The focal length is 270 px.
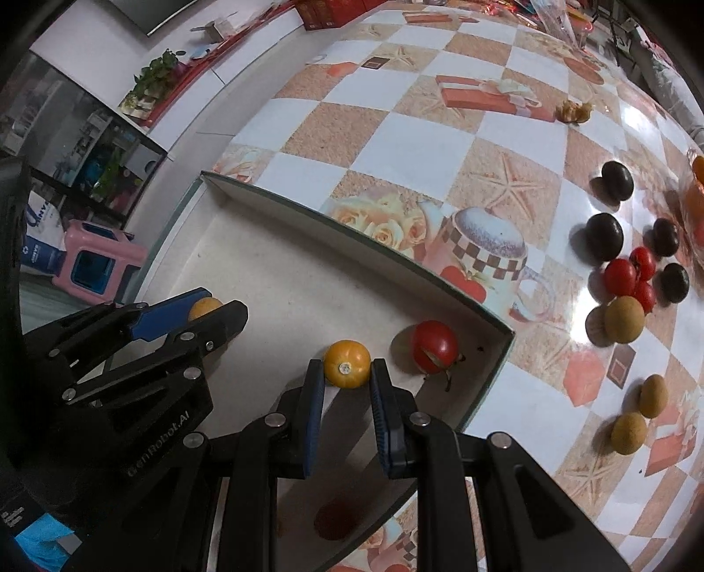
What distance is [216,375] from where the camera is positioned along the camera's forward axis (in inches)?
6.08

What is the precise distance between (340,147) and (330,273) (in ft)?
0.318

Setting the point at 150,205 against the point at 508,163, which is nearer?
the point at 508,163

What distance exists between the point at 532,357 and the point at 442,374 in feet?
0.164

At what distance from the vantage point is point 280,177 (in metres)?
0.179

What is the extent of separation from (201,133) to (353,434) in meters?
1.684

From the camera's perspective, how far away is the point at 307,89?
19.8 cm

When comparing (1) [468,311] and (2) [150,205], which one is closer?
(1) [468,311]

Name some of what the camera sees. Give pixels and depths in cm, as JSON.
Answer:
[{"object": "red tomato", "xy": [434, 346], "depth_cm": 10.7}, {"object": "checkered tablecloth", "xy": [396, 132], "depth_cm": 16.1}, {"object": "small orange fruit", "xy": [346, 363], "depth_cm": 11.5}]

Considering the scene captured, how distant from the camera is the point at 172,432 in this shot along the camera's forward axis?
66mm

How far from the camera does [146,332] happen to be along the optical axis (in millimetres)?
121

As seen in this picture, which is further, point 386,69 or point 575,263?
point 386,69

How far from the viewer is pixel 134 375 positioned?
7.5 centimetres

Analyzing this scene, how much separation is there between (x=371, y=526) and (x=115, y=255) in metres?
1.403

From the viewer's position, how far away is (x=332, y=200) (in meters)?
0.162

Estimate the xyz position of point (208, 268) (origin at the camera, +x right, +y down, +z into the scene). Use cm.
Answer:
(-9.9, -2.3, 17.6)

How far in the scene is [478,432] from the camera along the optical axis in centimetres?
11.2

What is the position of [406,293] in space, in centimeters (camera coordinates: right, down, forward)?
(3.0, -0.4, 13.1)
